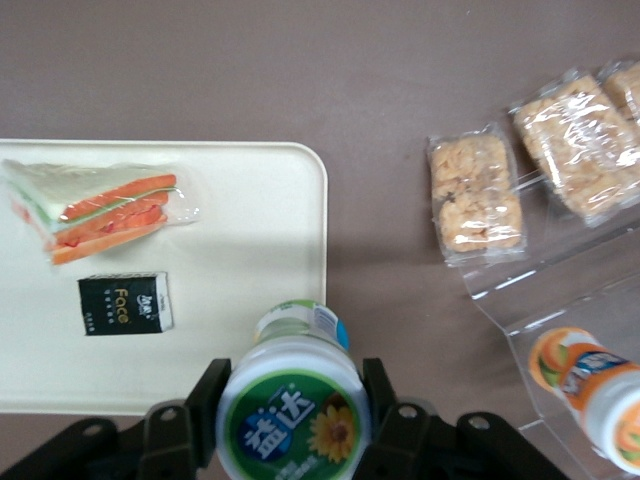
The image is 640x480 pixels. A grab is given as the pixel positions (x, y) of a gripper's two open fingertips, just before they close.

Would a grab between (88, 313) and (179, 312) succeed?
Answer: Yes

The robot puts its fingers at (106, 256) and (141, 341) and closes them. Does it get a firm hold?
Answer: No

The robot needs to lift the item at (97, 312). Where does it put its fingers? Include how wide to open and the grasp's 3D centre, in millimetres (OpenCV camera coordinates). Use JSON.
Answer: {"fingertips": [[133, 337], [167, 265]], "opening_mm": 81, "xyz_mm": [-166, 59, 365]}

